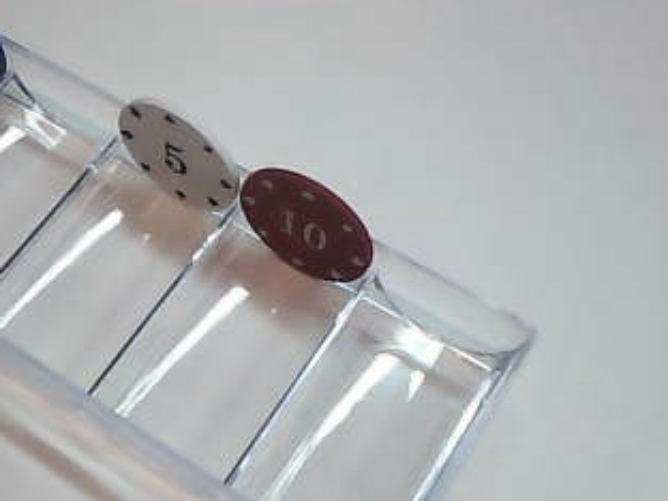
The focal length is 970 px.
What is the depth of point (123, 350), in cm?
25.8
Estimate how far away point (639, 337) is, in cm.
25.5
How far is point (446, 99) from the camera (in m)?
0.291
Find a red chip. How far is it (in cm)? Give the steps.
Position in the image: (311, 230)
Edge pixels: (254, 171), (358, 276)
Apparent size = sqrt((358 - 254)^2 + (276 - 171)^2) = 148 px
Real size ≈ 3.8 cm
Depth = focal length * real size / apparent size = 970 * 3.8 / 148 = 24.9 cm
